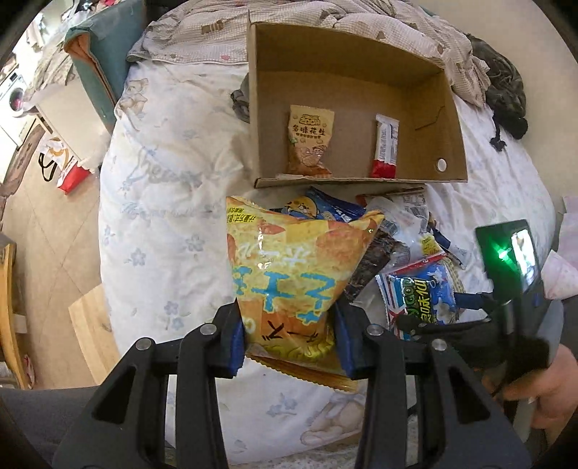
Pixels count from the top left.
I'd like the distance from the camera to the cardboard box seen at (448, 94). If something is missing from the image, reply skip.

217 mm

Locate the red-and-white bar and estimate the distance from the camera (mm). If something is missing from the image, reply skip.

(385, 146), 287 mm

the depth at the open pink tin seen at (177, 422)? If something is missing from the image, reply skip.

skip

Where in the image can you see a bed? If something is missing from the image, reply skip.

(163, 202)

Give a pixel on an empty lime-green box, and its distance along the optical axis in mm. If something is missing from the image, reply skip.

skip

